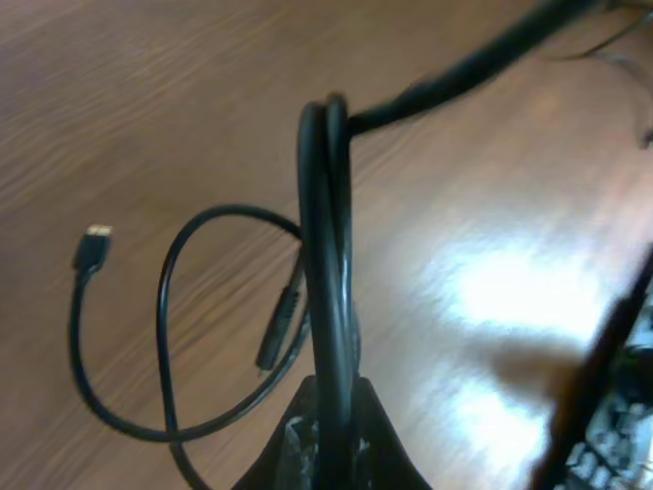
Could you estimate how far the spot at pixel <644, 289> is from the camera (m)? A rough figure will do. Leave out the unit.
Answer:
0.52
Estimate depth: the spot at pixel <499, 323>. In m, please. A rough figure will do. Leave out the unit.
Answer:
0.44
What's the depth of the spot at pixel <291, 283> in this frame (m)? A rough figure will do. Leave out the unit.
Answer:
0.38
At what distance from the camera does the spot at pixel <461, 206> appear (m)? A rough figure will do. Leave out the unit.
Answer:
0.46
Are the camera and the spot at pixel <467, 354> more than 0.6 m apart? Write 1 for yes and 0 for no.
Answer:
0
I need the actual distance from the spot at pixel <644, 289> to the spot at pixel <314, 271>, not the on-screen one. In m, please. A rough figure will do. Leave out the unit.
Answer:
0.59
